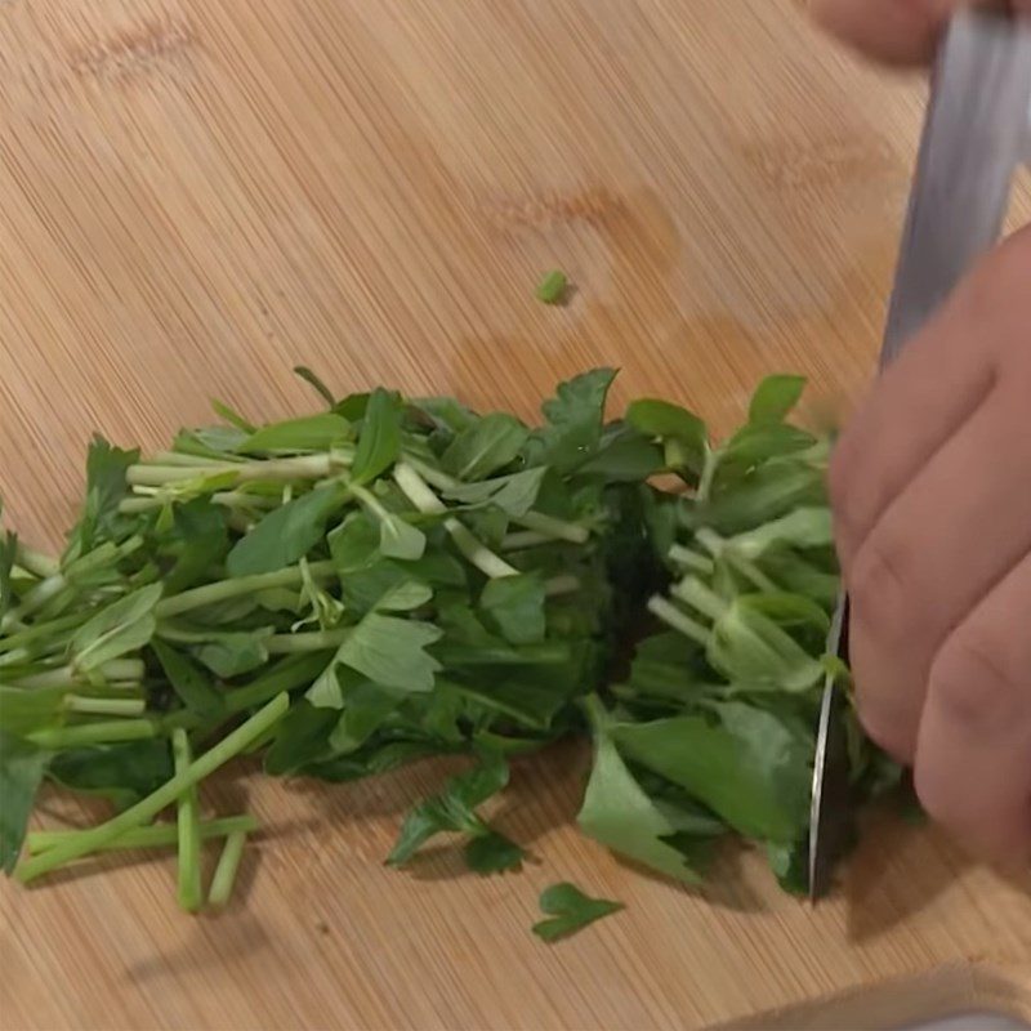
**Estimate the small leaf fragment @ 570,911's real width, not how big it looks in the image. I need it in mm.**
~9 mm

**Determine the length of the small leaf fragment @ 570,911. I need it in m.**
~0.016 m

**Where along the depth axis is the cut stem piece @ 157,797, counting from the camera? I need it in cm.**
~45.8 cm

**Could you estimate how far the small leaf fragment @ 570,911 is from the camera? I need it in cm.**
~45.6 cm

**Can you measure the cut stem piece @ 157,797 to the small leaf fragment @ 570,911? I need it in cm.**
~7.6 cm

